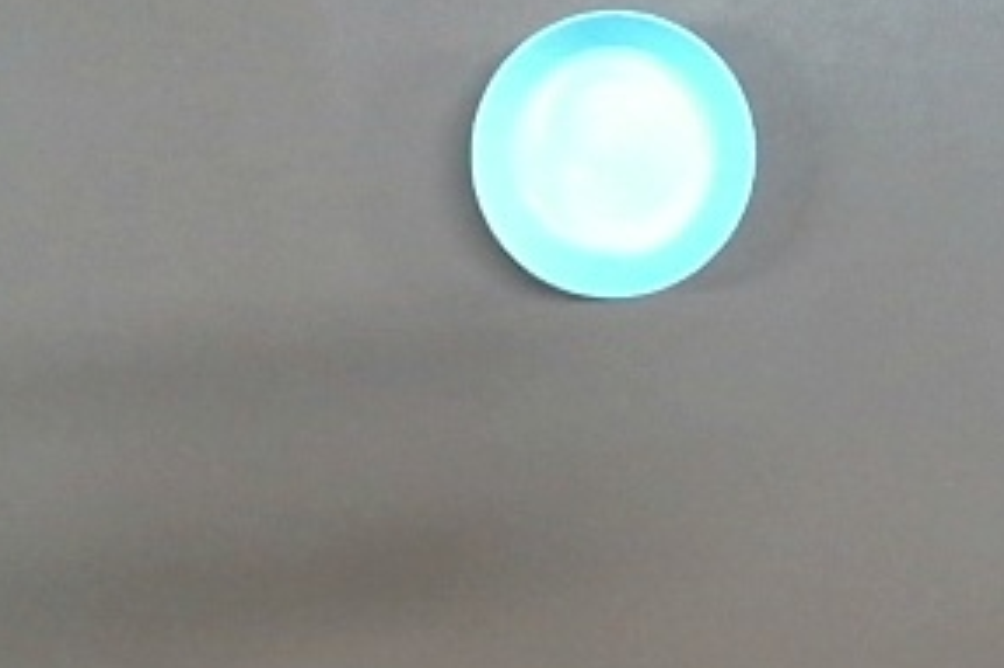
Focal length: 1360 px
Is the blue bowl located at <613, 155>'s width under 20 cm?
yes
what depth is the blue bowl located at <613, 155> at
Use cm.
60.6 cm
